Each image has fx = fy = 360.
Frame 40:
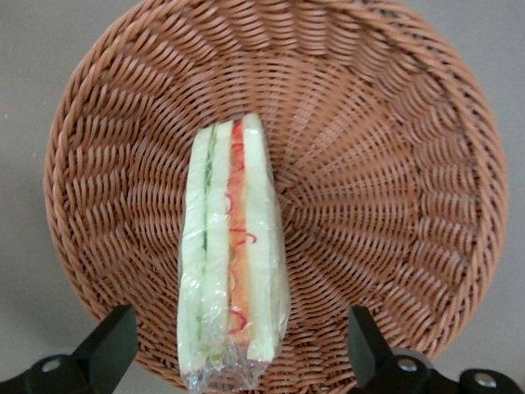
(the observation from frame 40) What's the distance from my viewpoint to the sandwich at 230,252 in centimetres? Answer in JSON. {"value_cm": 19.2}
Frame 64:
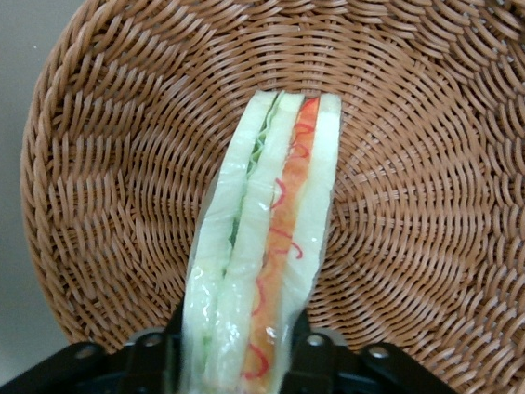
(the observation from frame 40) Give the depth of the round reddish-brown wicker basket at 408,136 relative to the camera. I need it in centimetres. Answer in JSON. {"value_cm": 24.1}
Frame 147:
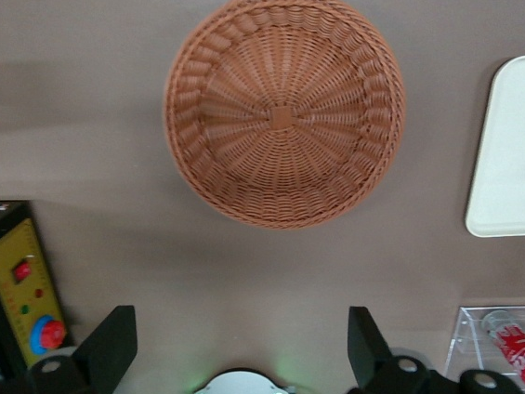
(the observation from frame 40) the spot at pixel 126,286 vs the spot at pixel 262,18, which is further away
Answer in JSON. {"value": "spot at pixel 126,286"}
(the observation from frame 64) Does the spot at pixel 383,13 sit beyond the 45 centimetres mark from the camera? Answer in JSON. {"value": false}
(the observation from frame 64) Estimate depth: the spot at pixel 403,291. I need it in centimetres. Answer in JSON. {"value_cm": 21.4}
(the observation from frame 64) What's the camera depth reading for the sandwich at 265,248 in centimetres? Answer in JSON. {"value_cm": 13.9}
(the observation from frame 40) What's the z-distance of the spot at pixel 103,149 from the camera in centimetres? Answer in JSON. {"value_cm": 25.7}
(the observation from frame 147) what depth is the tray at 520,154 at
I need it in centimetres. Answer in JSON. {"value_cm": 50.3}
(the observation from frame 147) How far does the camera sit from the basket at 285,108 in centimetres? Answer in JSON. {"value_cm": 47.1}
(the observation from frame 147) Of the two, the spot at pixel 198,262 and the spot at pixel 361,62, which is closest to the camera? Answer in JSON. {"value": "spot at pixel 361,62"}
